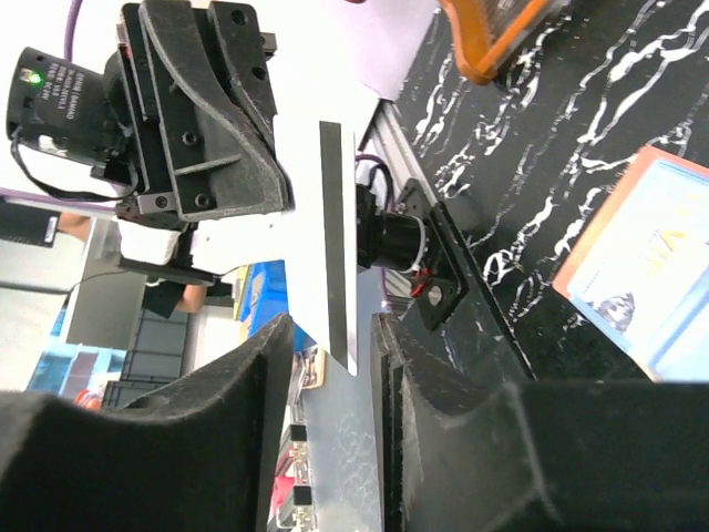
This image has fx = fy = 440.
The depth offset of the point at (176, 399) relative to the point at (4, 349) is -259 cm.
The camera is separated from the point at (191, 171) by 20 cm.
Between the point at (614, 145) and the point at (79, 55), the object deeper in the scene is the point at (79, 55).
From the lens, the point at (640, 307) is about 24 cm away.
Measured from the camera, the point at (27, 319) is 275 cm away.
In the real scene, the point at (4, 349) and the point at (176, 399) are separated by 339 cm, point to point.
